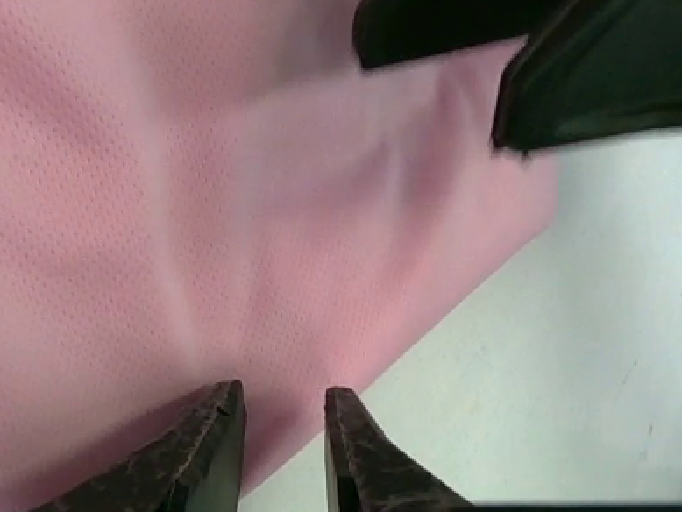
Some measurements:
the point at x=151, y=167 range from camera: 0.131 meters
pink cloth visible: yes
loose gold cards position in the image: not in this picture
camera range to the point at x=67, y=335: 0.118 meters
